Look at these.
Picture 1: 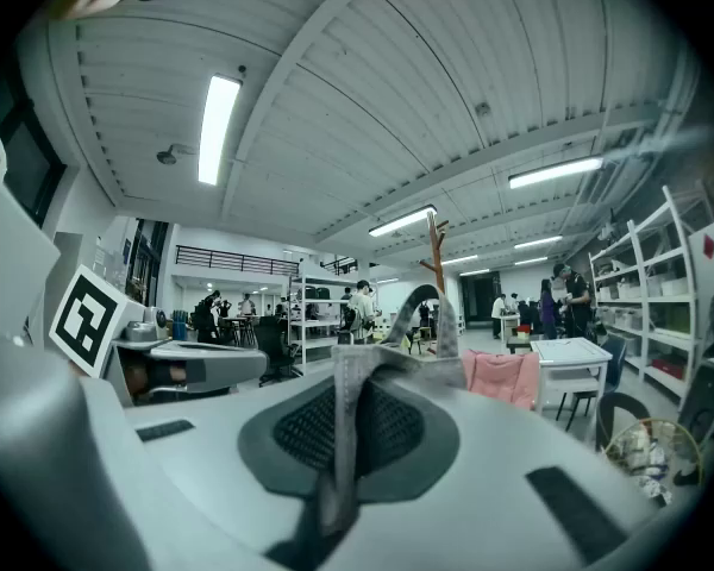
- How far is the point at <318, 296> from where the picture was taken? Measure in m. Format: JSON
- {"estimate_m": 3.25}
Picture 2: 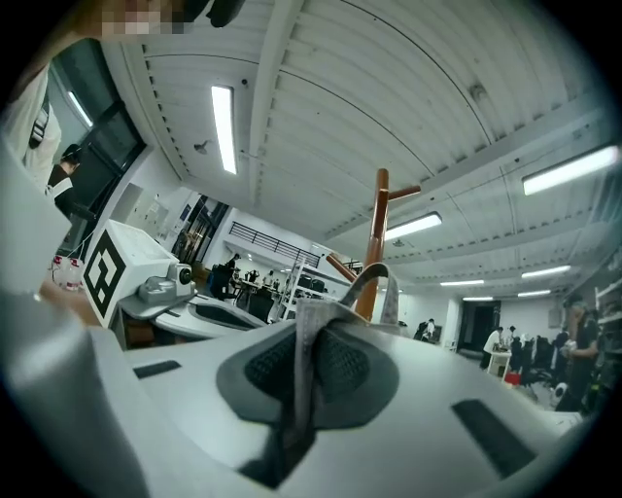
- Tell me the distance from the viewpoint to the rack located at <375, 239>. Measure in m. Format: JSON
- {"estimate_m": 0.26}
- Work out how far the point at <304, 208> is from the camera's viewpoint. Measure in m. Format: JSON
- {"estimate_m": 2.80}
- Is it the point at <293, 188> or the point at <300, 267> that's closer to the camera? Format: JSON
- {"estimate": "point at <293, 188>"}
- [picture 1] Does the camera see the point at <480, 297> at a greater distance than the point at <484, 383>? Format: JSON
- {"estimate": true}
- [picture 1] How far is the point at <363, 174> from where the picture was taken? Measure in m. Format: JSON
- {"estimate_m": 1.99}
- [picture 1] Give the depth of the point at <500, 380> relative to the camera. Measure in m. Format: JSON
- {"estimate_m": 1.01}
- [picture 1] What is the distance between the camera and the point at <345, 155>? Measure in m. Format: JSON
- {"estimate_m": 1.67}
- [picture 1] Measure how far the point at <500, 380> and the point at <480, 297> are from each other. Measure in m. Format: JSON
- {"estimate_m": 5.74}
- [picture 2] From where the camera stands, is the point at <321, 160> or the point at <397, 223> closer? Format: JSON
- {"estimate": "point at <321, 160>"}
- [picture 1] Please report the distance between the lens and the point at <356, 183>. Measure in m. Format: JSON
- {"estimate_m": 2.16}
